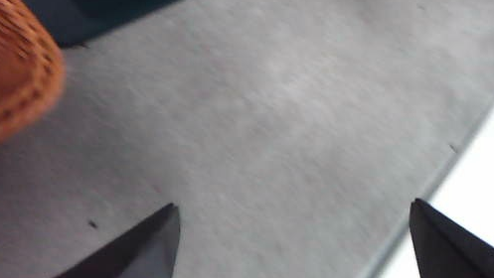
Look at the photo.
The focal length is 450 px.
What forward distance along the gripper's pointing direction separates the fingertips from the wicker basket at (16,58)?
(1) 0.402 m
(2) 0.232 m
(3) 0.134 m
3
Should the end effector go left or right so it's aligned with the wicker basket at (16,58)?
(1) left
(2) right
1
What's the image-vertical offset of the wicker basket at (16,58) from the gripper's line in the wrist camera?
0.009 m up
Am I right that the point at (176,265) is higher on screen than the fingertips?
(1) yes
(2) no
2
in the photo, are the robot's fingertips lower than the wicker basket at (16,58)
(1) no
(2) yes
2
